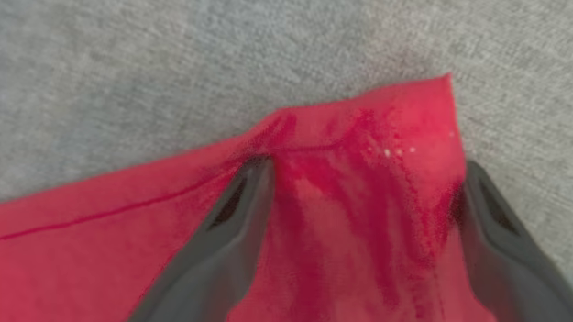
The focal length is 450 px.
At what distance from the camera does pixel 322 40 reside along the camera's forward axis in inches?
3.59

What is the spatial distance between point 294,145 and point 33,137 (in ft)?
0.179

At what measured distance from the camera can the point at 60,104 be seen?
0.321 ft

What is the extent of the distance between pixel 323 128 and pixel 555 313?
5.4 centimetres

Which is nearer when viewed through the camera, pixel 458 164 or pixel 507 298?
pixel 507 298

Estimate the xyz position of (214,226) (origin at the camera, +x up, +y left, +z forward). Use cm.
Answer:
(-1.2, 1.3, 8.5)

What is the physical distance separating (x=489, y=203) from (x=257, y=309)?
5.8cm

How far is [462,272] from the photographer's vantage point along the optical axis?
0.330 ft

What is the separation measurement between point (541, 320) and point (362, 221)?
4.2 cm

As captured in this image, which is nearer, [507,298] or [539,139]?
[507,298]

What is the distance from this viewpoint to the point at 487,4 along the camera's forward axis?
8.8 centimetres

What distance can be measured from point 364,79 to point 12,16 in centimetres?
7.2

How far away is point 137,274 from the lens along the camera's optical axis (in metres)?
0.106

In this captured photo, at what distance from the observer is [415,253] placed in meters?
0.099

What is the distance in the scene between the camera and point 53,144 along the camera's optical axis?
0.330 ft

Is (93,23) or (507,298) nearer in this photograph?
(507,298)

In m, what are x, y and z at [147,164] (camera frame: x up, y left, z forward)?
(-0.001, 0.029, 0.101)

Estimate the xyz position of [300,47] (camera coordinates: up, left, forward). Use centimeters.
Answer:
(2.3, -0.3, 9.2)

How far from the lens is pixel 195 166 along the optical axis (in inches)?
3.92

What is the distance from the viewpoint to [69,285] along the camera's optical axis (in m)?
0.108

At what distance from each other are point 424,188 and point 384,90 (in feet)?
0.073
